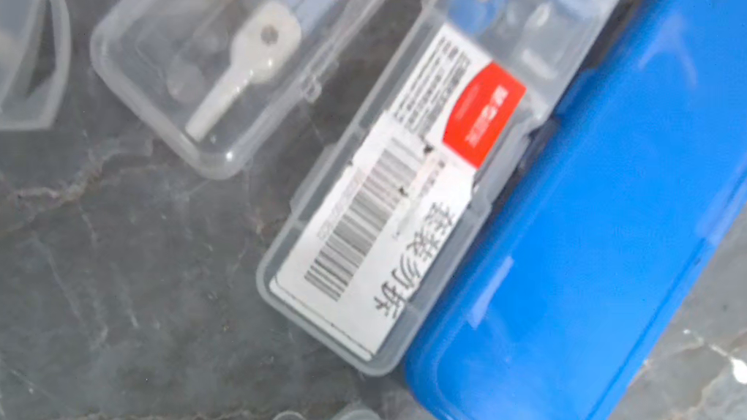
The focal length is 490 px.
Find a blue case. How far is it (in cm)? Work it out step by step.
Pixel: (568, 290)
Edges: (555, 136), (719, 241)
Apparent span = sqrt((719 - 555)**2 + (241 - 136)**2) = 195 px
True span ~ 5.1 cm
Distance from the camera = focal length * true span / apparent span = 490 * 5.1 / 195 = 12.8 cm
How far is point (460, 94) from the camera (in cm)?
12.3
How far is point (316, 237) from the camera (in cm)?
11.8
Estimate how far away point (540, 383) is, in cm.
12.3
